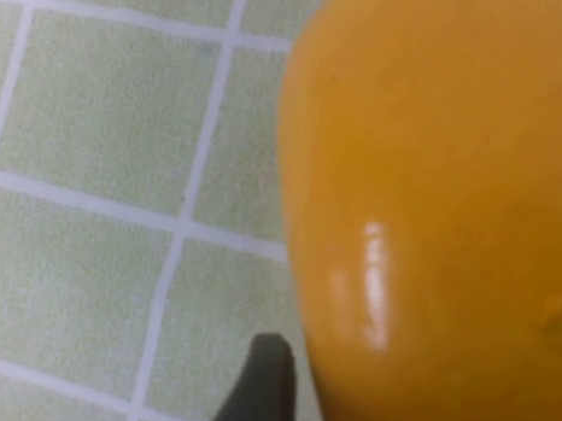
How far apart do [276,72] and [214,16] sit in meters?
0.020

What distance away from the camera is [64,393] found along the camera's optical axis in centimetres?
15.8

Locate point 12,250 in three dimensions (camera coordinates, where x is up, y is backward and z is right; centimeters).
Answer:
(-0.9, -16.5, -6.1)

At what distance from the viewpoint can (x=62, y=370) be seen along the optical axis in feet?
0.520

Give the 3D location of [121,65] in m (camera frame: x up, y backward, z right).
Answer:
(0.033, -0.166, -0.036)

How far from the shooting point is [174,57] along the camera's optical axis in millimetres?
164

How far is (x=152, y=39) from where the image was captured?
0.166m

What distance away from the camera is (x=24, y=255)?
165 mm

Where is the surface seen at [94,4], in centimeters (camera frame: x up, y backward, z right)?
(4.7, -17.0, -4.3)

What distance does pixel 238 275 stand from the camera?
0.502ft

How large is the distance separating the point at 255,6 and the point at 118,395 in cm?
8.9

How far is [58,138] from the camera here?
167 mm

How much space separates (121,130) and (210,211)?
0.028 metres

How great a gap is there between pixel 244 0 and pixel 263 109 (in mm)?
25

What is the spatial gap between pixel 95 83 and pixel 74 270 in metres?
0.043

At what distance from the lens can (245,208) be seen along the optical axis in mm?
155

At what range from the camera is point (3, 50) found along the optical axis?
0.570 ft
